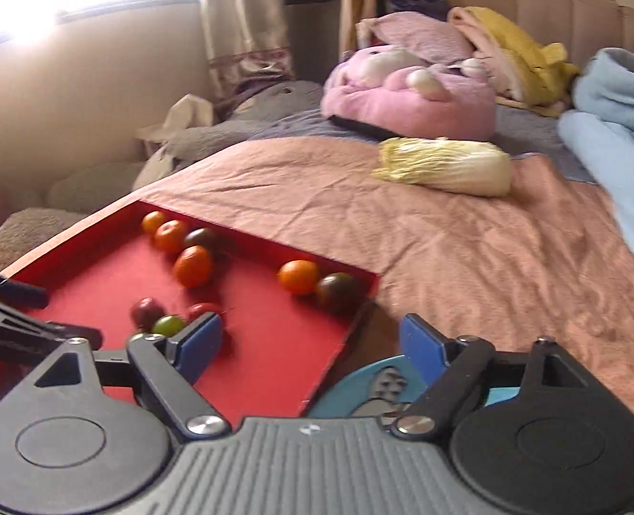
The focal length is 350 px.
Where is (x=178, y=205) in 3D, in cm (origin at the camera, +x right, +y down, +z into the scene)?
(-19.8, -7.4, 47.8)

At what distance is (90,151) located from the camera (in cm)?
112.7

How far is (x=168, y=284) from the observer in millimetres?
340

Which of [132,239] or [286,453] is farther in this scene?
[132,239]

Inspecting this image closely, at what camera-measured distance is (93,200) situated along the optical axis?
3.182 ft

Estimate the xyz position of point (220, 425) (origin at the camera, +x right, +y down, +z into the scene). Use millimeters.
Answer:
(-17, 31, 58)

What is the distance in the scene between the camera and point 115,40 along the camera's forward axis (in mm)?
1044

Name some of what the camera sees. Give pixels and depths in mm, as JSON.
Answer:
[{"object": "blue bowl", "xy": [379, 390], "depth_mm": 240}]

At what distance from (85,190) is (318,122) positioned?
0.791 m

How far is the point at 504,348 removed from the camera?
10.03 inches

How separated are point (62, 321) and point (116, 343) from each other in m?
0.077

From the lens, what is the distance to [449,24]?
1099 mm

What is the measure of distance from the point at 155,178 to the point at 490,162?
938 mm

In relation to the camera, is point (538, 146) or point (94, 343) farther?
point (538, 146)

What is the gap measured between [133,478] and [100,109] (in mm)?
1475

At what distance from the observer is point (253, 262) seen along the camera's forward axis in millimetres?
371

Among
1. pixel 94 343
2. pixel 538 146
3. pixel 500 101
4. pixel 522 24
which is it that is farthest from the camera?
pixel 522 24

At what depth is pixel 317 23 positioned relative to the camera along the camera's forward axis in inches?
63.52
